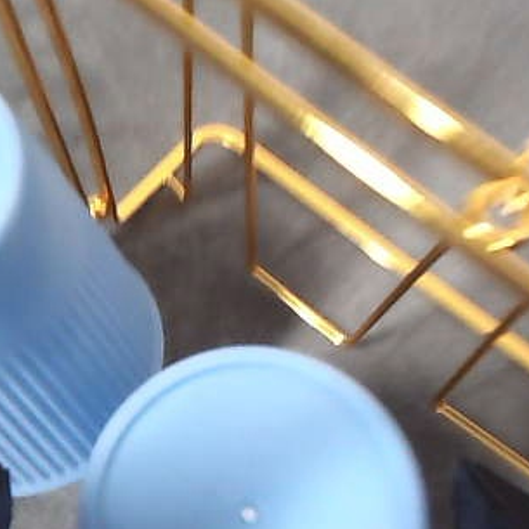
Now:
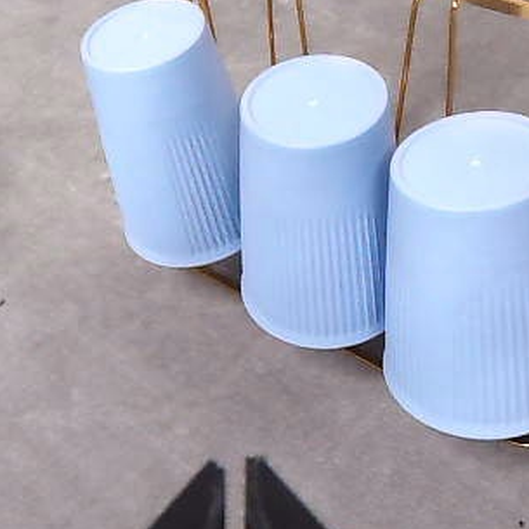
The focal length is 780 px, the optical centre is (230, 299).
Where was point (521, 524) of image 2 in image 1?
out of view
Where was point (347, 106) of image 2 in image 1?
out of view
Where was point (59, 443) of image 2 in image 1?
out of view
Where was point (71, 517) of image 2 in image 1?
out of view
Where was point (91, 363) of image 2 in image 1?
out of view
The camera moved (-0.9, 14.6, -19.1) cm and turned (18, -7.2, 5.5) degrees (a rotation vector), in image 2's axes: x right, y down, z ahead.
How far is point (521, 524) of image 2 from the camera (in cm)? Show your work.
In image 1: out of view, so can't triangulate
Estimated depth ≈ 33.3 cm
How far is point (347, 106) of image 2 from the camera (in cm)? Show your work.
In image 1: out of view, so can't triangulate
Estimated depth ≈ 29.1 cm
